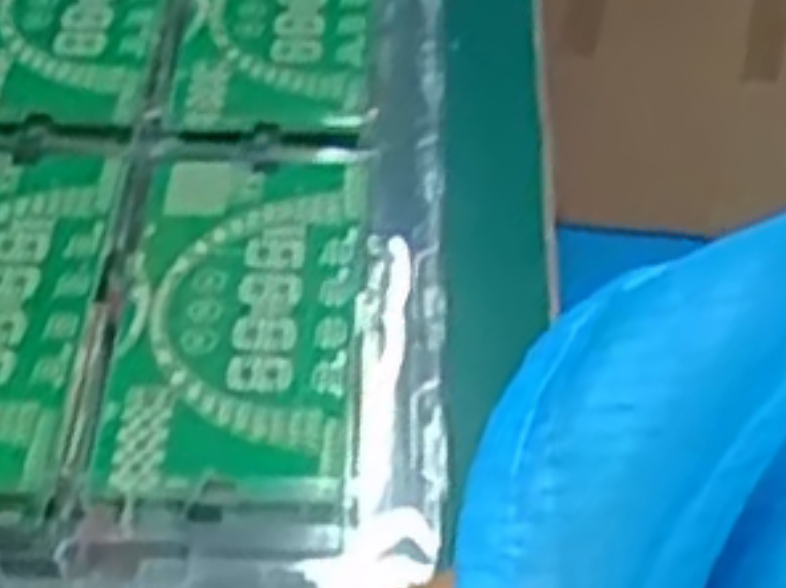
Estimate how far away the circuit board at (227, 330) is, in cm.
78.6
